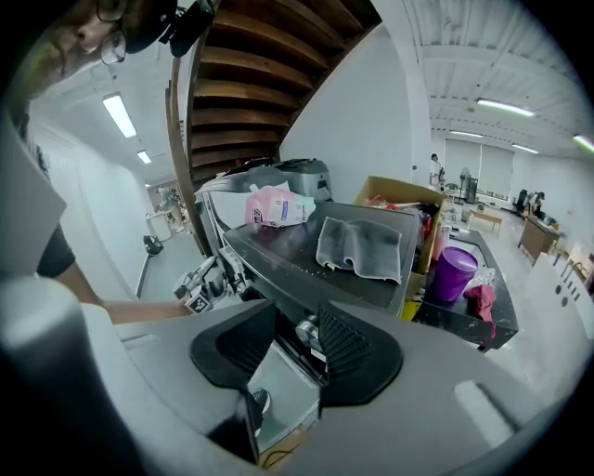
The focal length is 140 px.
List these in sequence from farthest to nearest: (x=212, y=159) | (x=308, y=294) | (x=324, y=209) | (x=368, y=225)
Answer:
(x=212, y=159)
(x=324, y=209)
(x=368, y=225)
(x=308, y=294)

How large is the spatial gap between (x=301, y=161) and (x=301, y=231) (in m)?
1.193

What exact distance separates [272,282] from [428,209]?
1063 mm

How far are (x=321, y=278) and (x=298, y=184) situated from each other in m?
1.136

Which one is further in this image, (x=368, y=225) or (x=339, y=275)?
(x=368, y=225)

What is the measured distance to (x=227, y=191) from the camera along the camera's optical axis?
0.686 metres

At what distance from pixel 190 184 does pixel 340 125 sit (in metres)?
1.748

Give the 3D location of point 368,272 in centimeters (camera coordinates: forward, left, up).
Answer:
(23.9, -12.8, -7.5)

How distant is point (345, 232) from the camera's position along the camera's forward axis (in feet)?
1.115

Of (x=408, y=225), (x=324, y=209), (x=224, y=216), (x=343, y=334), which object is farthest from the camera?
(x=224, y=216)

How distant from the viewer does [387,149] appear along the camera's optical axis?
1.065 metres

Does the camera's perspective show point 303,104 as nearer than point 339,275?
No

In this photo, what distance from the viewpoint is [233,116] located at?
1.046 metres

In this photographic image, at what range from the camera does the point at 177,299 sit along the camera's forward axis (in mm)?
339

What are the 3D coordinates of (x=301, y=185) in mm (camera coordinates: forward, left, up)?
(1249, -19, 431)

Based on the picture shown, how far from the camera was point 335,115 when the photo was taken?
117.5 centimetres

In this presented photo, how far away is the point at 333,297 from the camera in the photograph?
0.209 meters

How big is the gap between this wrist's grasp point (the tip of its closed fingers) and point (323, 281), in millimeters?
152

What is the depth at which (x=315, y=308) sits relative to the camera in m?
0.195

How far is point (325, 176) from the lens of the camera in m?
1.336

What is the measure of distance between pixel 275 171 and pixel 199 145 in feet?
3.223

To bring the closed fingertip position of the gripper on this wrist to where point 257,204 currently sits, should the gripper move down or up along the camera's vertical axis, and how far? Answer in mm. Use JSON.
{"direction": "up", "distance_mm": 145}

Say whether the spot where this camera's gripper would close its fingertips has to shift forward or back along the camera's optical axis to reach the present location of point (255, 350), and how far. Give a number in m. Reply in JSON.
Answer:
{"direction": "back", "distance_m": 0.023}

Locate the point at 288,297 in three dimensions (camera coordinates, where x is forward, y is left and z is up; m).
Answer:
(0.227, 0.019, -0.110)

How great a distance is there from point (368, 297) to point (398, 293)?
0.175 feet

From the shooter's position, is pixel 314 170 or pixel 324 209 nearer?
pixel 324 209

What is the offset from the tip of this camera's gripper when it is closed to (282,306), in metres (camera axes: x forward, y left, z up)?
(0.158, 0.027, -0.097)
